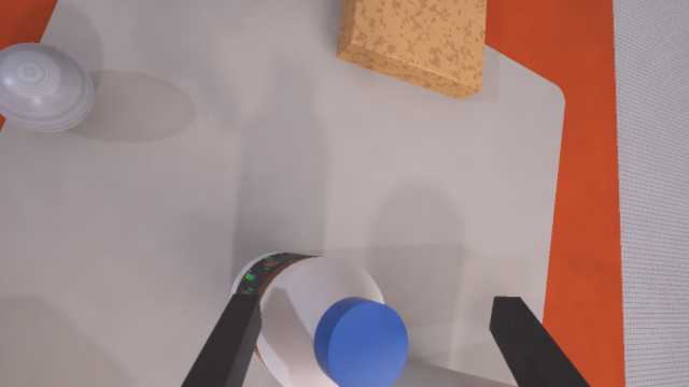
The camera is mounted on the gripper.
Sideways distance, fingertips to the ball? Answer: left: 13.9cm
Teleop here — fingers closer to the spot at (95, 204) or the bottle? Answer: the bottle
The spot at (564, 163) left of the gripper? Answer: no
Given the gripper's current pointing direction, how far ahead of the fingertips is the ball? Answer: ~4.9cm
